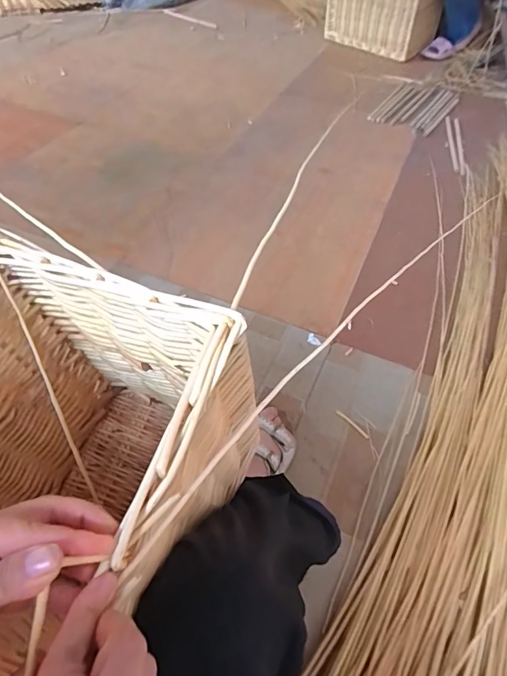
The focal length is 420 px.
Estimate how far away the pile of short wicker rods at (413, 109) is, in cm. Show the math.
Endpoints: (367, 119), (459, 95)
Physical size: about 37.2 cm
Size in pixels = sqrt((459 - 367)^2 + (119 - 95)^2) = 95 px
Depth = focal length * physical size / size in pixels = 420 * 37.2 / 95 = 164.5 cm
